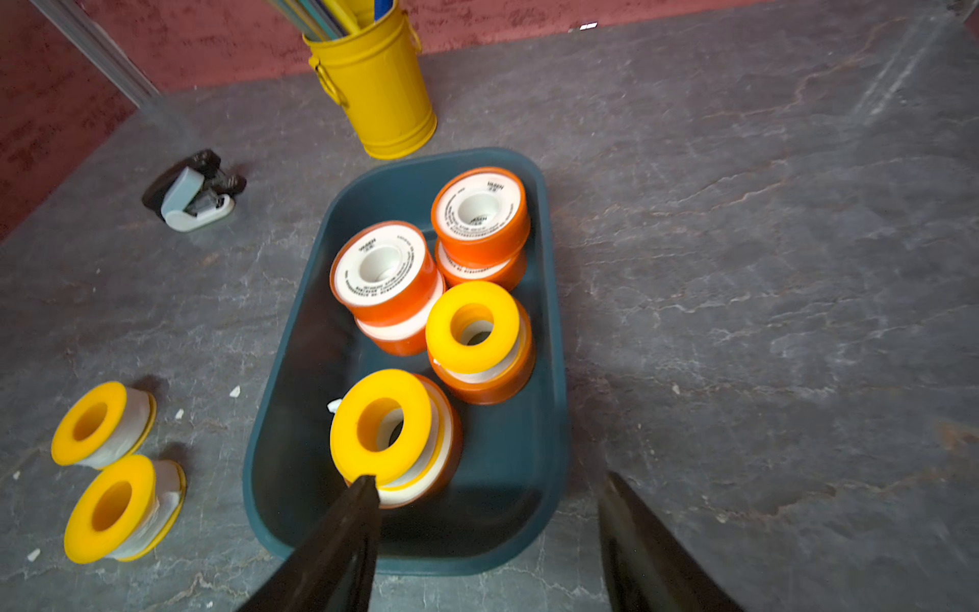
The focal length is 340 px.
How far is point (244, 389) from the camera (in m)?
0.276
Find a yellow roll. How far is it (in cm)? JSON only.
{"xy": [107, 424], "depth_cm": 25.6}
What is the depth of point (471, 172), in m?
0.264
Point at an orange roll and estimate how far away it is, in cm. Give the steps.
Location: (481, 220)
Endpoints: (433, 225), (527, 211)
Span in the image = √((527 − 433)² + (225 − 211)²) = 95 px
Actual span ≈ 6.8 cm
Depth = focal length × actual span ÷ span in the image = 340 × 6.8 ÷ 95 = 24.3 cm
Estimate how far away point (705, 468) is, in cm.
19.0
